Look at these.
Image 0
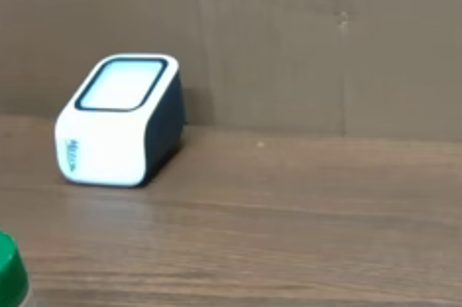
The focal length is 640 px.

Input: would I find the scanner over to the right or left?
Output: Left
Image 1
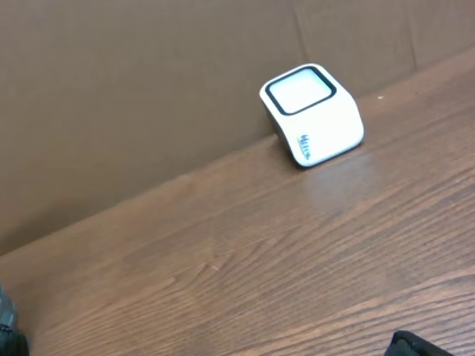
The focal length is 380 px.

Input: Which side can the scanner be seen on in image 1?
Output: Right
